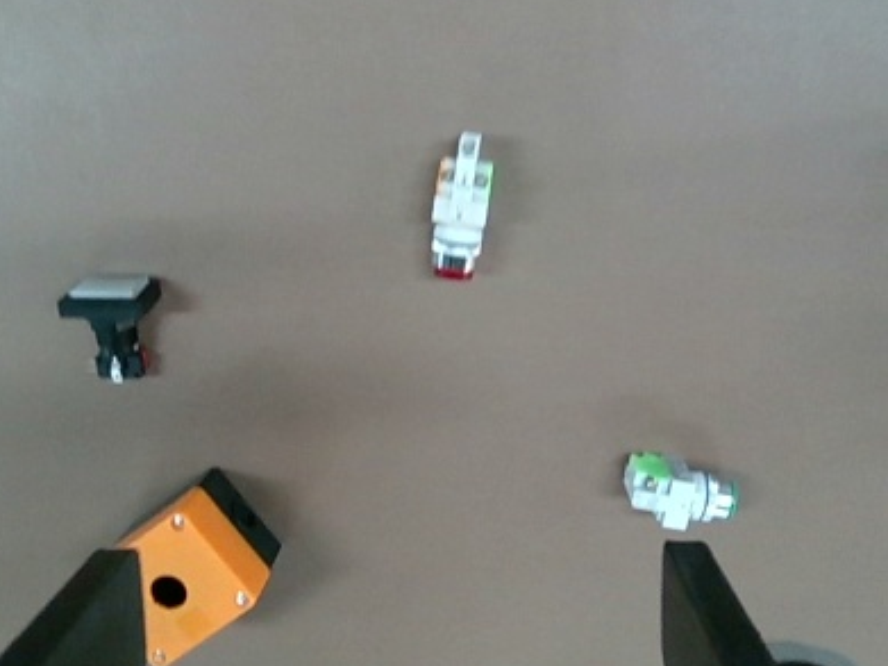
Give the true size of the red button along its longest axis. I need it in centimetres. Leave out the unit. 8.2
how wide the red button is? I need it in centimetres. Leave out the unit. 3.1
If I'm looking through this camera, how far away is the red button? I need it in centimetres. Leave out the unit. 48.8
